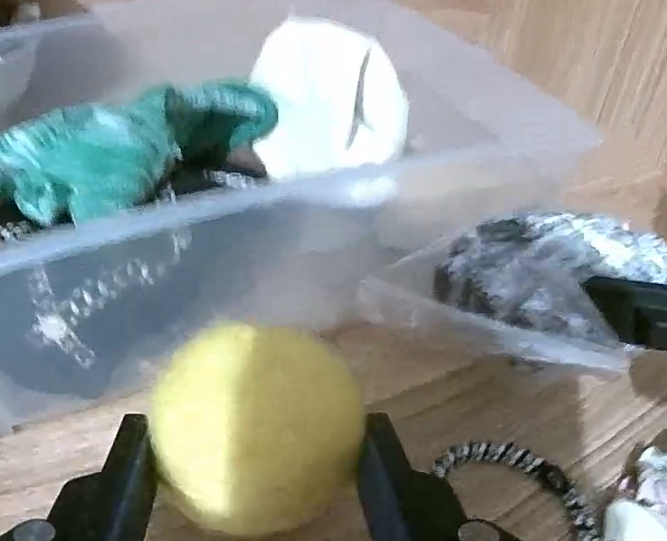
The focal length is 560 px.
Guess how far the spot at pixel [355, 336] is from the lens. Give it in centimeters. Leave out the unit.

21.3

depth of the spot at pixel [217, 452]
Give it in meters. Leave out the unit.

0.100

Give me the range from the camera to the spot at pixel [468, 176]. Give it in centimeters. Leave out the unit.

18.6

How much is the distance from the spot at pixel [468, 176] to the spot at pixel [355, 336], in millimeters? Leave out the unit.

74

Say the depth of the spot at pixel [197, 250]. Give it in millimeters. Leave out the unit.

142

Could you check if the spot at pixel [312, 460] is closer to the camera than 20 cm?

Yes

